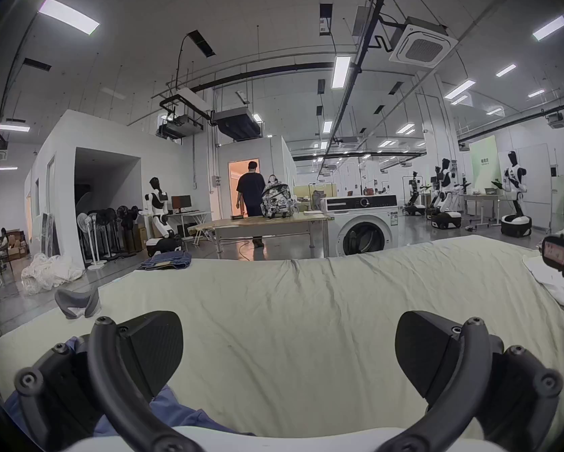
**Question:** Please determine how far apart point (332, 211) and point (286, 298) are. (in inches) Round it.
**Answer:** 39 inches

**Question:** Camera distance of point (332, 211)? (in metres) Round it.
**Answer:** 1.40 metres

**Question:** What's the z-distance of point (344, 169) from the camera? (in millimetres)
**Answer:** 7297 millimetres

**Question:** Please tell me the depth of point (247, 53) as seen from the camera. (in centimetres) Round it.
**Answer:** 364 centimetres

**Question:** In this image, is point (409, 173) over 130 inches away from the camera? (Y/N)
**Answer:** Y

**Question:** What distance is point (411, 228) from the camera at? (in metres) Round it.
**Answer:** 3.98 metres

